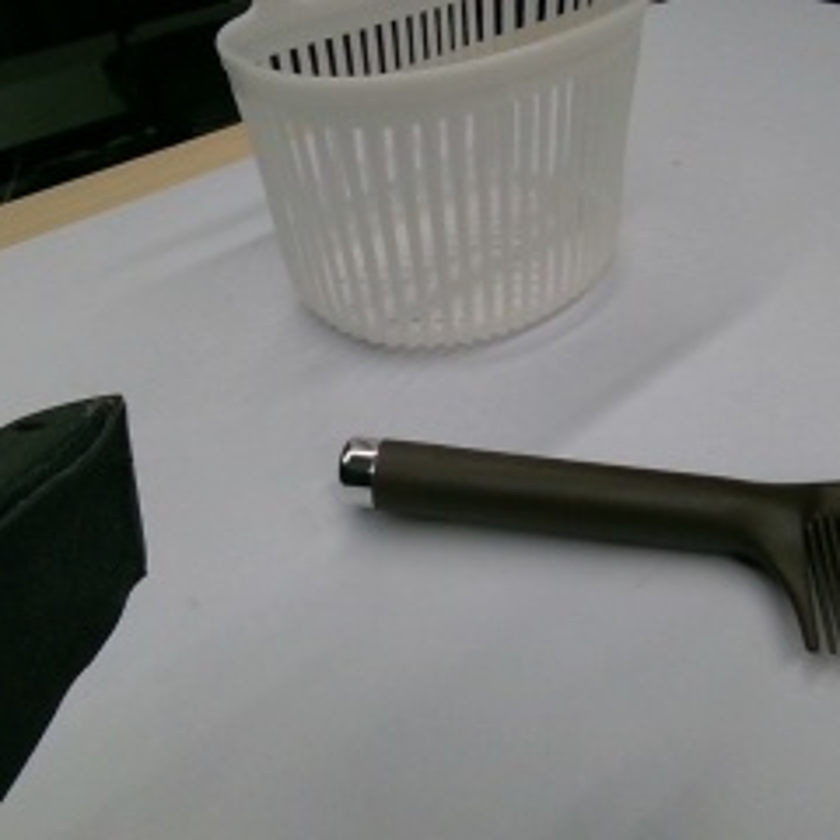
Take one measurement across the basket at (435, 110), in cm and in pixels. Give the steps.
True size ≈ 11.6 cm
Edges: (260, 173), (621, 173)
Size in the image = 621 − 260 = 361 px
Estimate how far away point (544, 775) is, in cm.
15.3
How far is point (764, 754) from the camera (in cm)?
15.4
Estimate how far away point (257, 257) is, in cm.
31.2
